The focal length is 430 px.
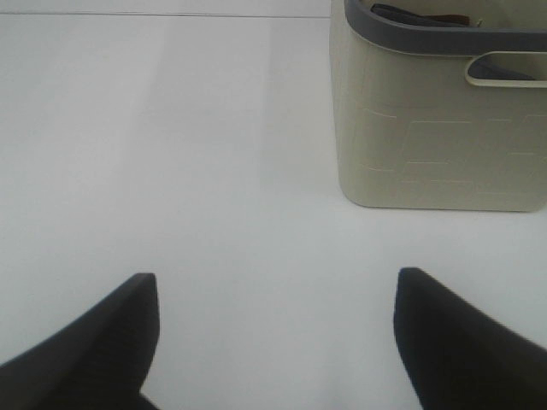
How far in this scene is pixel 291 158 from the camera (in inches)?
19.43

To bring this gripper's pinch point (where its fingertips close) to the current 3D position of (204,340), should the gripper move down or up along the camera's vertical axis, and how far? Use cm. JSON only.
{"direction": "down", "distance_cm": 9.4}

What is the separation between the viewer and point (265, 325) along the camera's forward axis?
365 mm

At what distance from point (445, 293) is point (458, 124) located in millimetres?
275

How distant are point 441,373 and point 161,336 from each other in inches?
12.05

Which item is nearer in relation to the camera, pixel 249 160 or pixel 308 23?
pixel 249 160

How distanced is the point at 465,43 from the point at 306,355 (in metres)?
0.259

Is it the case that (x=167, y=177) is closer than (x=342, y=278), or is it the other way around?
(x=342, y=278)

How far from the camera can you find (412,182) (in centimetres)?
40.5

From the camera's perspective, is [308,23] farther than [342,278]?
Yes

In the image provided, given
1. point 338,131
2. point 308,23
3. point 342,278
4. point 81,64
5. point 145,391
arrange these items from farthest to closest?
point 308,23 > point 81,64 > point 338,131 > point 342,278 > point 145,391

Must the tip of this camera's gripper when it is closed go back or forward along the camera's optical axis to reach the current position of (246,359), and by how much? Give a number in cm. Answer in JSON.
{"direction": "forward", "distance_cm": 22.7}

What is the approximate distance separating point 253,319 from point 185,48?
0.434m

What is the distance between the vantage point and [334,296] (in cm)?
38.3

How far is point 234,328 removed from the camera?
364 millimetres

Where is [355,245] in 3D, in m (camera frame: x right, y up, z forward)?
(0.080, -0.054, 0.417)

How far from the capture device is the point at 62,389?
6.8cm

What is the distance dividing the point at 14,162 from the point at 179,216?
208 millimetres

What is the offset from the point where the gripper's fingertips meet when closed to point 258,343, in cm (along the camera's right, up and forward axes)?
(-1.3, -9.6, 23.5)

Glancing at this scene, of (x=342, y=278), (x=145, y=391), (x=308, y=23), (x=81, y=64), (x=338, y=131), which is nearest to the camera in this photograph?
(x=145, y=391)

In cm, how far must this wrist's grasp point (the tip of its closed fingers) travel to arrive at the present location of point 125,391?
4.3

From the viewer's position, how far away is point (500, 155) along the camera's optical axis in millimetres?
368

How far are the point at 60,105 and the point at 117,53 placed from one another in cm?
12.7

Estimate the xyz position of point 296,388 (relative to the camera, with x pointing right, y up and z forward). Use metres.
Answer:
(0.017, -0.153, 0.334)

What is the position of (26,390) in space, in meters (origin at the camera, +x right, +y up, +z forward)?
(-0.038, -0.030, 0.065)

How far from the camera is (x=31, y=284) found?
38.9cm

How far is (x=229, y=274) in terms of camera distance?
39.6cm
